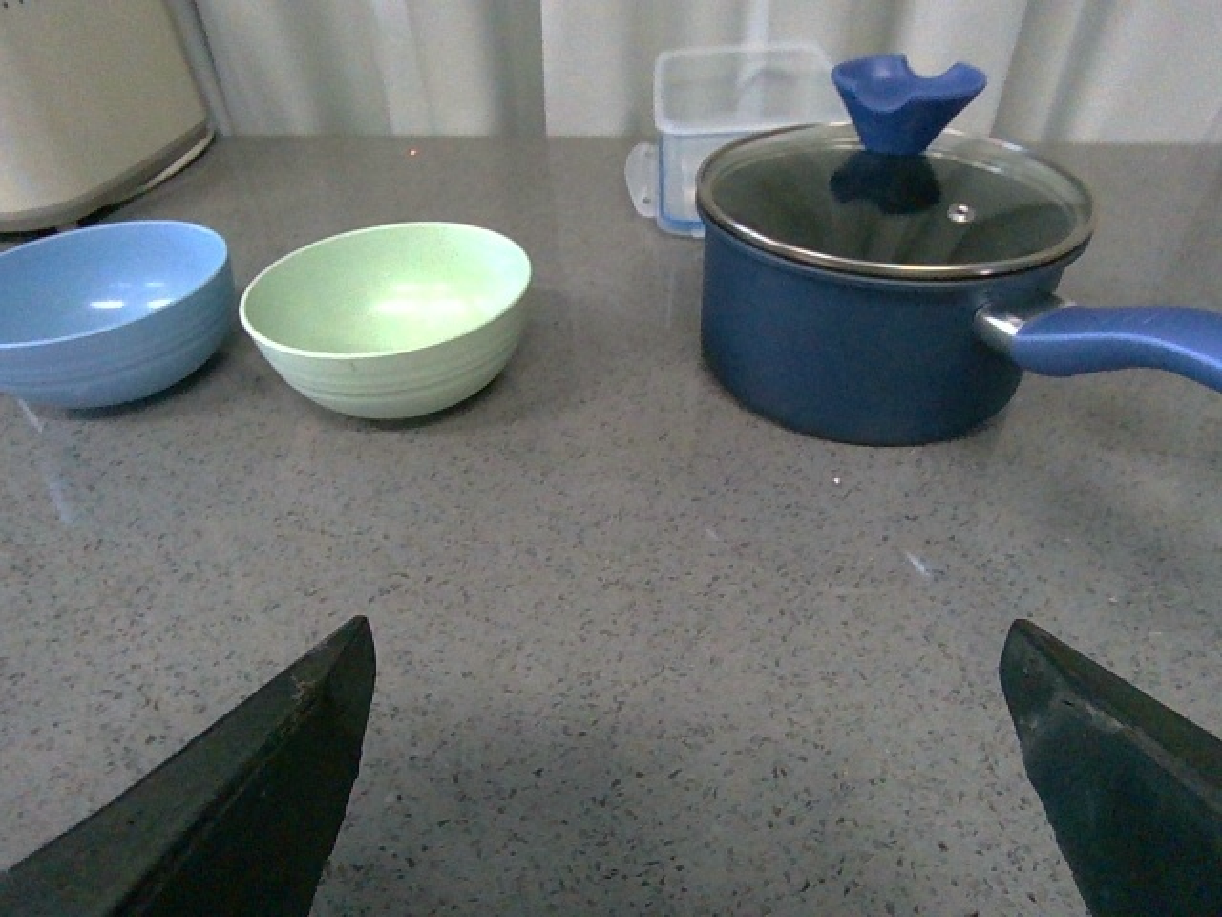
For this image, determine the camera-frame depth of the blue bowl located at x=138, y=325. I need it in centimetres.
32.9 centimetres
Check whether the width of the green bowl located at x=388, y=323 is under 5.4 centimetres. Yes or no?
no
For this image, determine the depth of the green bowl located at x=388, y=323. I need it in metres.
0.405 metres
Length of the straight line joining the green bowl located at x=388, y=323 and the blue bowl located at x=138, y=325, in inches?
4.6 inches
